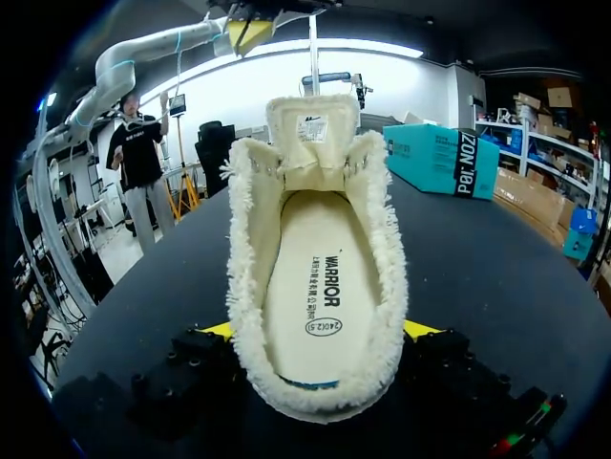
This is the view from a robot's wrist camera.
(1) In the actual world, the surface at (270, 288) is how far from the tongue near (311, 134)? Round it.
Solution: ~13 centimetres
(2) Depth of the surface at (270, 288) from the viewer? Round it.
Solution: ~10 centimetres
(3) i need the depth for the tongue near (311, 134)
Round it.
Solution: ~15 centimetres
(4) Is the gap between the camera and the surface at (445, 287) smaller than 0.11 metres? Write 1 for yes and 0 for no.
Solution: 0
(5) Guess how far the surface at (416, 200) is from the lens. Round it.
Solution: ~33 centimetres
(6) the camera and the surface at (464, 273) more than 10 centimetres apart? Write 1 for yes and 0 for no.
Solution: 1
